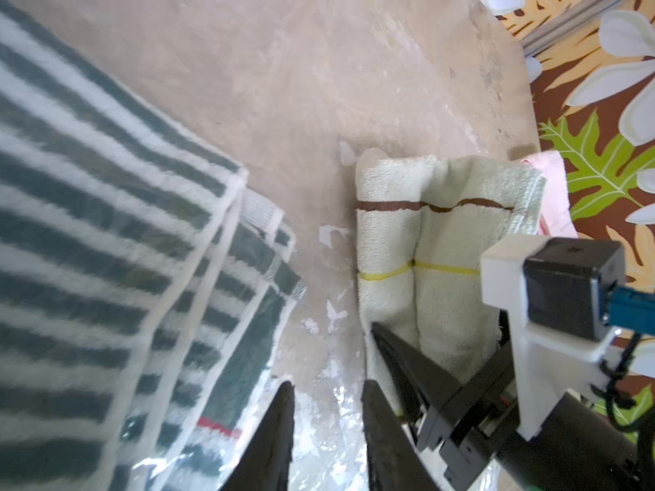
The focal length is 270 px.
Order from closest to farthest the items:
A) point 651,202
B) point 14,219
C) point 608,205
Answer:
1. point 14,219
2. point 651,202
3. point 608,205

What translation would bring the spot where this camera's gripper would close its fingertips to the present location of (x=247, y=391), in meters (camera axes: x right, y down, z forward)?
(-0.045, 0.024, 0.054)

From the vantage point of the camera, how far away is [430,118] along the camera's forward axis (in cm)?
32.0

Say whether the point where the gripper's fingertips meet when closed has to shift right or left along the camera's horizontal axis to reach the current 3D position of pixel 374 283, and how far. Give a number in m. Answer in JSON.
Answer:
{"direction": "right", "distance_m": 0.034}

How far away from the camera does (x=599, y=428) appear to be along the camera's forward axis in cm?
14.9

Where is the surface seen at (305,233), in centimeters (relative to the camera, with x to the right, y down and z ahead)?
(-1.6, -0.8, 20.1)

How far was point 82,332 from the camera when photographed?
98 mm

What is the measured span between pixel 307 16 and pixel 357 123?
8.9 cm

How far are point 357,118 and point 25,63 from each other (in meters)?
0.206

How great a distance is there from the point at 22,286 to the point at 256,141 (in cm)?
13.4

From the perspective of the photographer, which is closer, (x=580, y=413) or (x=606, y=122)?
(x=580, y=413)

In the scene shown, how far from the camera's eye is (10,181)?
9.2 cm

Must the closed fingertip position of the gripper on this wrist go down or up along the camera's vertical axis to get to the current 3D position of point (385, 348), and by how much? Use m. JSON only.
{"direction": "down", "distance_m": 0.022}

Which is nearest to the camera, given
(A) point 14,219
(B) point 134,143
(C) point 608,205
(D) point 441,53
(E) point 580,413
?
(A) point 14,219

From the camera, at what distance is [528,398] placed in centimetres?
13.9

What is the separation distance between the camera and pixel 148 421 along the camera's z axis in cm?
10.9

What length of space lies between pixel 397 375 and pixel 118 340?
16.1cm

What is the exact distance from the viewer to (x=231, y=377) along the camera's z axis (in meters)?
0.142

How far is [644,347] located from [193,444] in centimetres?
76.1

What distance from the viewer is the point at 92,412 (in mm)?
97

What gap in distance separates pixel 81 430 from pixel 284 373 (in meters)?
0.103

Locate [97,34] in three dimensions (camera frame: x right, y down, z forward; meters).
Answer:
(-0.118, -0.101, 0.141)

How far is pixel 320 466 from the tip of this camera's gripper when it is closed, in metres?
0.127

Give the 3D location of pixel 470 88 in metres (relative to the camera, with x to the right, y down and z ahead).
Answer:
(0.212, -0.217, 0.399)

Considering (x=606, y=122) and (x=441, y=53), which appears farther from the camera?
(x=606, y=122)

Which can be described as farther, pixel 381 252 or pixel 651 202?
pixel 651 202

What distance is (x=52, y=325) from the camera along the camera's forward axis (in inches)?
3.71
